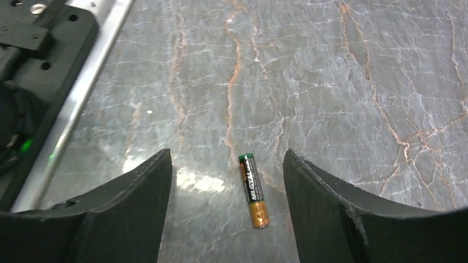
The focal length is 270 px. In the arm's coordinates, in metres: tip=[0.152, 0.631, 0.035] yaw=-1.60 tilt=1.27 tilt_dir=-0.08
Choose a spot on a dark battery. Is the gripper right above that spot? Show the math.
Dark battery: pixel (250, 177)
Going straight down, the gripper lands at: (222, 163)
Error right in the picture ≈ 0.017 m
Error up in the picture ≈ -0.008 m
Picture right, in the arm's axes = (cos(yaw), sin(yaw)) = (cos(-1.60), sin(-1.60)) = (-0.029, -1.000)
Picture up, in the arm's axes = (-sin(yaw), cos(yaw)) = (1.000, -0.029)
Move = error right · picture right + error up · picture up = 0.017 · (-0.029, -1.000) + (-0.008) · (1.000, -0.029) = (-0.008, -0.017) m
New position = tip + move = (0.152, 0.631) + (-0.008, -0.017) = (0.144, 0.614) m
Length of the move = √((-0.008)² + (-0.017)²) = 0.019 m
Lined up (within 0.02 m)? 0.019 < 0.02, so yes
